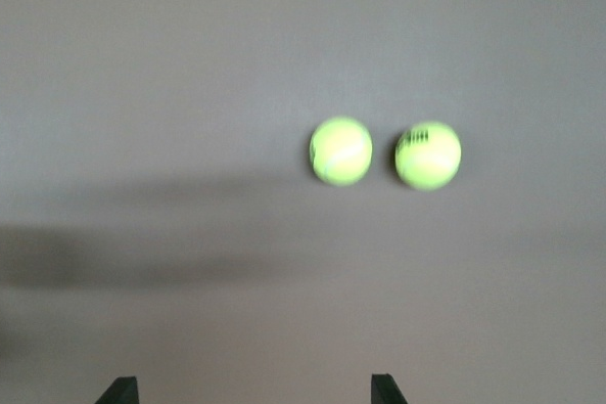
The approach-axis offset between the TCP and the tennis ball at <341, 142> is 254 millimeters.
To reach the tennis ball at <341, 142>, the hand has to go right.
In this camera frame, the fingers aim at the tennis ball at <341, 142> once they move up.
